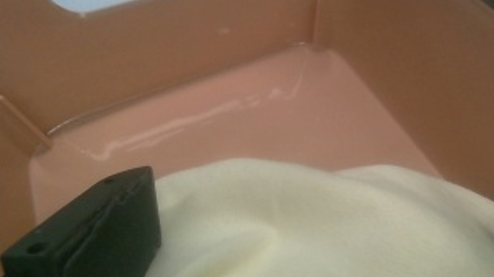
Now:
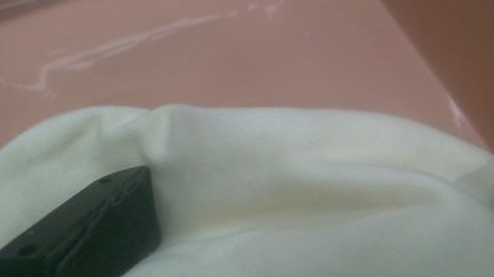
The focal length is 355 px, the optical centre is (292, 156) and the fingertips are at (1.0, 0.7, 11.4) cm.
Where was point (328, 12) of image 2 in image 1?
[331, 99]
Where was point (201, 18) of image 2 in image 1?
[235, 107]
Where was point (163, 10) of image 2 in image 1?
[207, 102]
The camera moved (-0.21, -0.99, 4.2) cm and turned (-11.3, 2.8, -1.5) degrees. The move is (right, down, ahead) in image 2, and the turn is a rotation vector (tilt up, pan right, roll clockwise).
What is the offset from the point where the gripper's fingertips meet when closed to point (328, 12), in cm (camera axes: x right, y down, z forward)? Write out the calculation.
Match in image 1: (331, 99)
Lens distortion: small, but the shift is too small to rely on once the turn is undone
Depth ≈ 14.9 cm
Right of the camera = (x - centre x) * depth / focal length = (328 - 292) * 14.9 / 355 = 1.5 cm
Down from the camera = (y - centre y) * depth / focal length = (12 - 156) * 14.9 / 355 = -6.0 cm
Offset = (right, down, depth) - fingertips = (1.5, -6.0, 14.9) - (1.0, 0.7, 11.4) = (0.5, -6.7, 3.5) cm
Between the fingers? no
